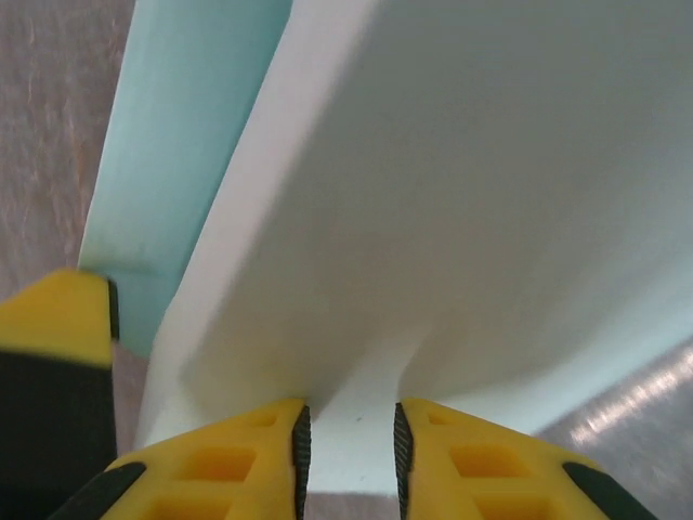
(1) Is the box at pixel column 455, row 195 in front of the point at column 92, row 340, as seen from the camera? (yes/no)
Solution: Yes
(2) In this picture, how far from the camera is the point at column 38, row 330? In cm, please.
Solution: 11 cm, roughly.
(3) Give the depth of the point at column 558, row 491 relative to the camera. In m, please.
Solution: I'd estimate 0.06 m.
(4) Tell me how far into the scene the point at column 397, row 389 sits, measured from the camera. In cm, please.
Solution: The depth is 10 cm.
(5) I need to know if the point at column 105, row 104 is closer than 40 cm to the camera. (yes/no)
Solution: Yes
